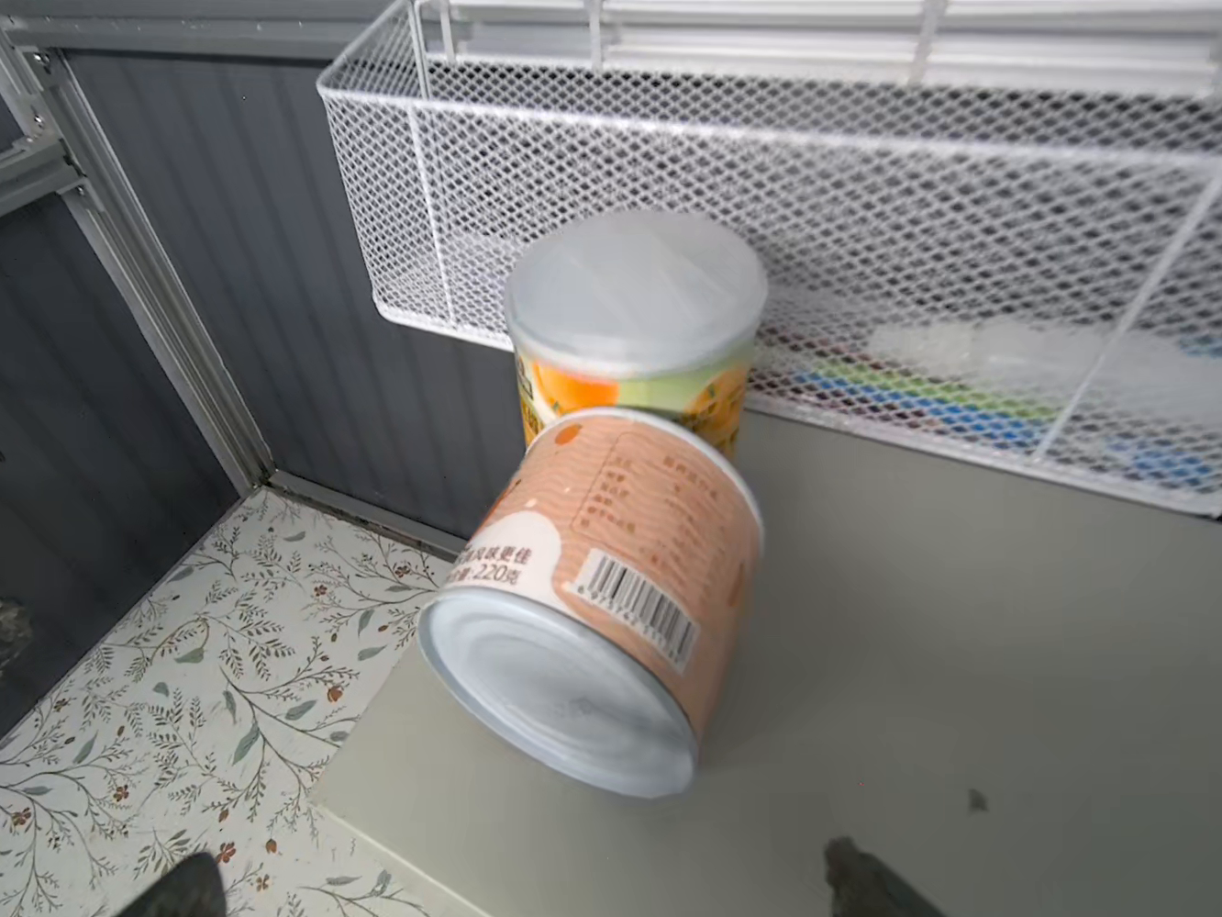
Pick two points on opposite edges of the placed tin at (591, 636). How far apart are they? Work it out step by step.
Physical size ≈ 9.3 cm
Edges: (525, 751), (704, 442)
Size in the image = √((704 − 525)² + (751 − 442)²) = 357 px
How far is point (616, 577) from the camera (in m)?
0.13
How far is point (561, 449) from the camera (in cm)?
15.7
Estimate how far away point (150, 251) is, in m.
0.63
